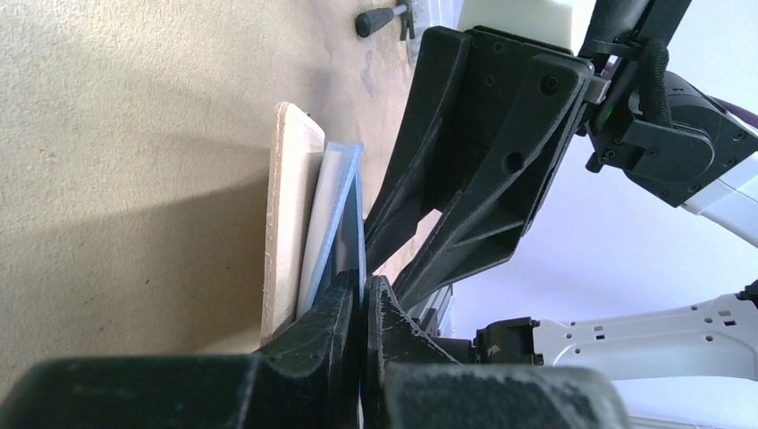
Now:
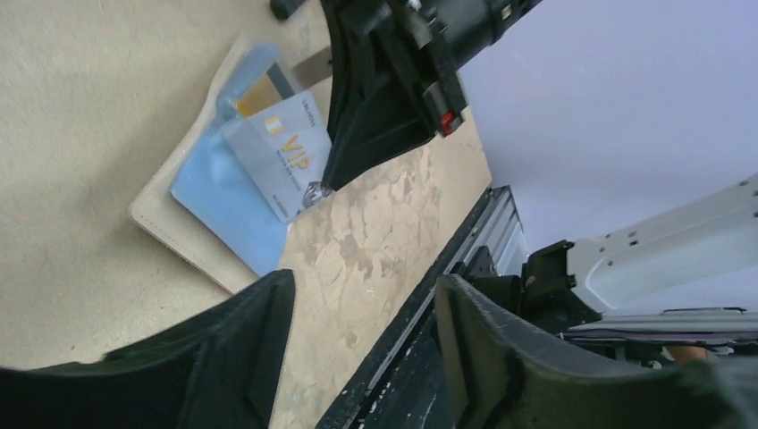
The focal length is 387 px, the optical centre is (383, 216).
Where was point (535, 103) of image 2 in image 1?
hidden
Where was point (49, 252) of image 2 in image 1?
[158, 157]
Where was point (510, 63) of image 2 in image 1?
hidden
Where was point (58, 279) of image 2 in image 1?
[156, 192]
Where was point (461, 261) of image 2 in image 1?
[417, 318]
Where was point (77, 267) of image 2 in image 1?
[175, 187]
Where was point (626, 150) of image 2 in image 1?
[557, 252]
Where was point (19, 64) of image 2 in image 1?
out of view
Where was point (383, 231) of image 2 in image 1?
hidden
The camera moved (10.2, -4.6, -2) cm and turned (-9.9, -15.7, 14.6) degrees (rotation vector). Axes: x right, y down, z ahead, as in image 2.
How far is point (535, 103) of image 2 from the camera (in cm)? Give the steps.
Match in image 1: hidden, so can't triangulate
Depth by eye ≈ 63.1 cm
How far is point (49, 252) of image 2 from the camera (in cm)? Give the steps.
Match in image 1: (158, 157)
Lens distortion: small
With the camera's turn undone = (158, 157) rotated by (9.9, 15.7, -14.6) degrees = (264, 139)
Shift in x = 264 - 49 = 215 px
Pixels from centre = 264 - 383 = -119 px
Depth = (focal length × move right - pixels from centre × move ahead) / shift = (387 × 10.2 - (-119) × (-2)) / 215 = (3947.4 - 238) / 215 = 3709.4 / 215 = 17.3 cm
